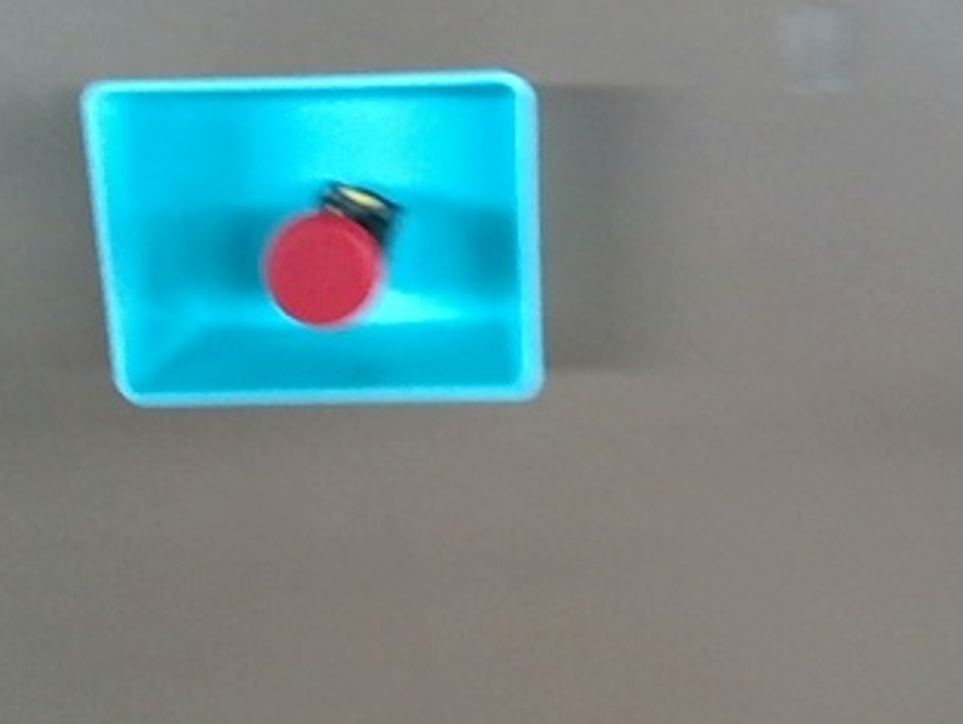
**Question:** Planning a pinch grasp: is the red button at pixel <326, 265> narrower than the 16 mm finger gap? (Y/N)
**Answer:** N

